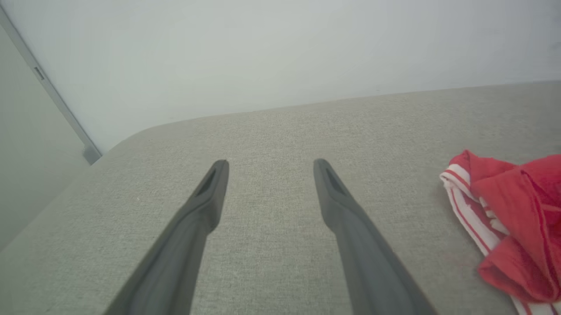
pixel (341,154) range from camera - 10.8 inches
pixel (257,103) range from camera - 25.6 inches
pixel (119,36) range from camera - 21.9 inches
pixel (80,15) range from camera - 20.8 inches
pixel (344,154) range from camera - 10.7 inches
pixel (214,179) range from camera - 3.6 inches
